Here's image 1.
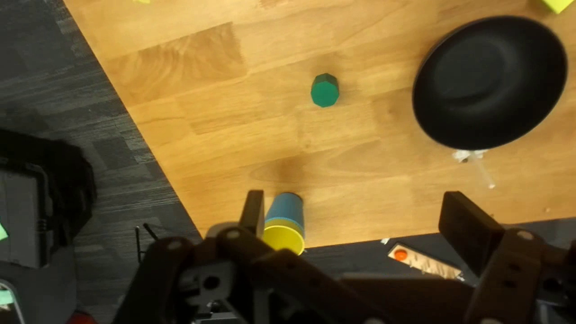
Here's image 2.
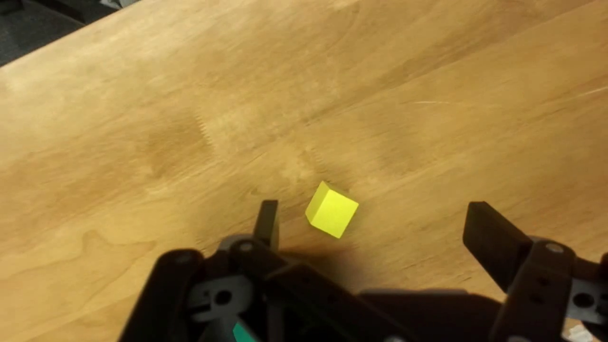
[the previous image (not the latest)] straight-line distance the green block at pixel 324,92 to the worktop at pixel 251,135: 16.1 centimetres
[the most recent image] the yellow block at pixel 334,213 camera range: 28.6 centimetres
